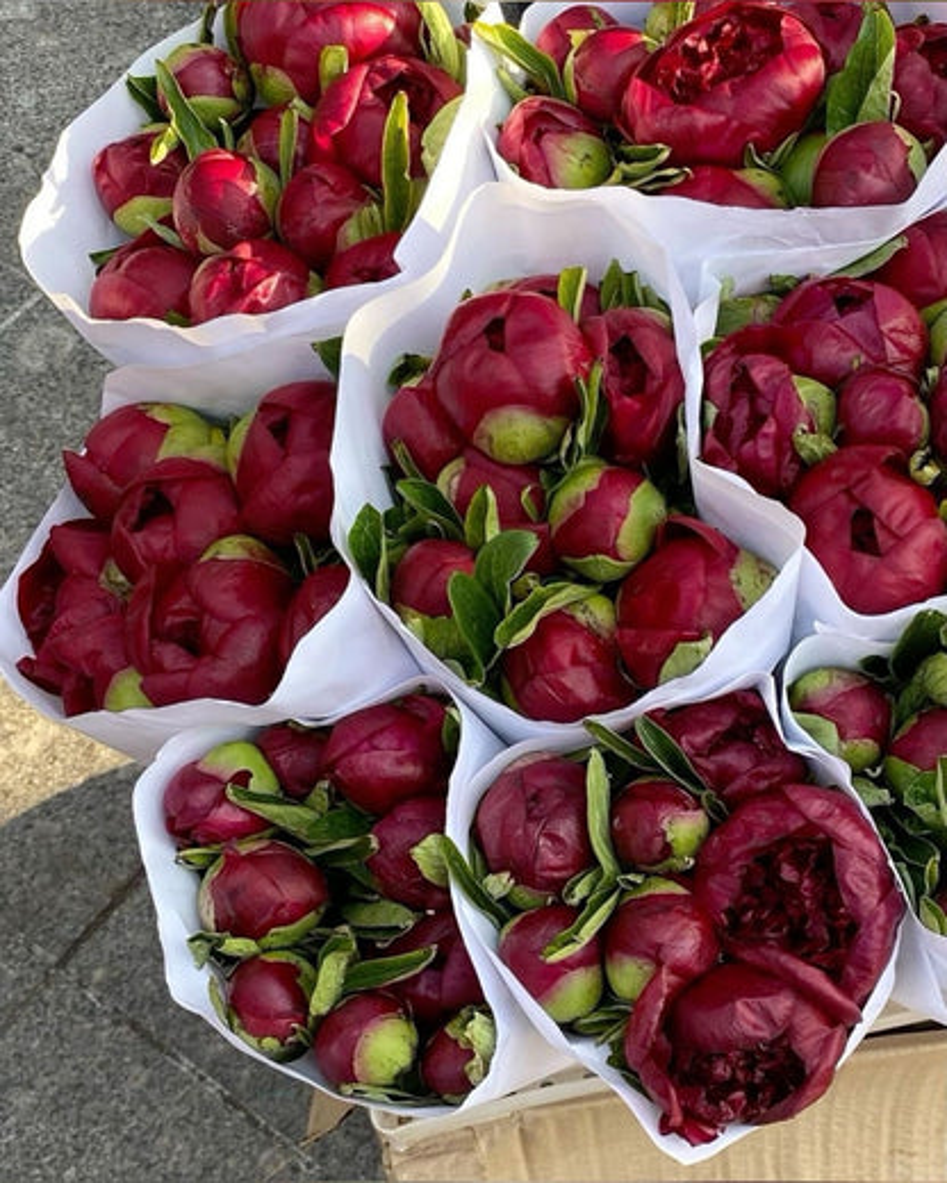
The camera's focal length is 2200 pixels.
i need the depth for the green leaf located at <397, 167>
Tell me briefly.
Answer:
The green leaf located at <397, 167> sits about 86.5 centimeters away.
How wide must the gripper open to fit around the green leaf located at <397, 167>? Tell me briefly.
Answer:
The green leaf located at <397, 167>: about 1.1 centimeters.
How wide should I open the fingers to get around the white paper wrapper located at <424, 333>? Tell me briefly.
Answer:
Maybe 19.2 centimeters.
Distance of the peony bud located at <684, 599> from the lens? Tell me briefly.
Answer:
It's 74.1 centimeters away.
